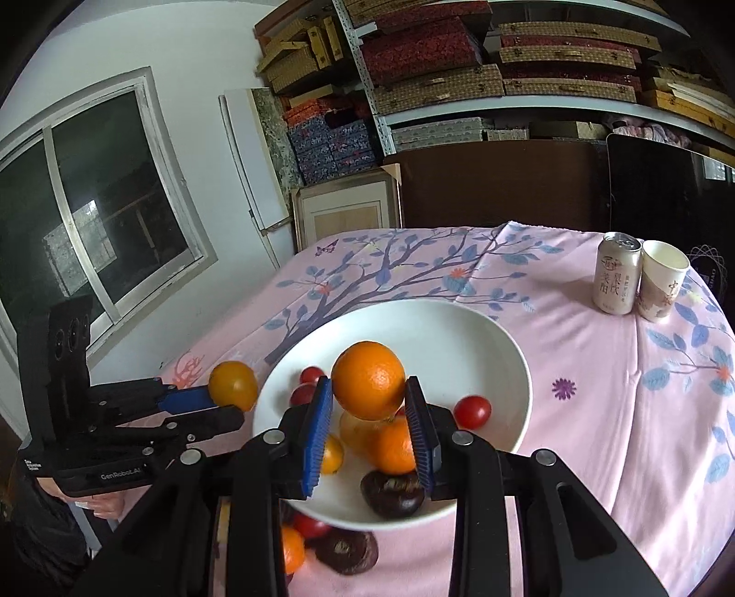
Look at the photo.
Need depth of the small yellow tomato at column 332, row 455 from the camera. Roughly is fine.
20 cm
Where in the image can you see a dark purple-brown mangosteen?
column 392, row 494
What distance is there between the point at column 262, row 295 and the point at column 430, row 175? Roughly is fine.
87 cm
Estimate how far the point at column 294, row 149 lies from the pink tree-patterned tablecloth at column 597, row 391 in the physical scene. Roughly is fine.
172 cm
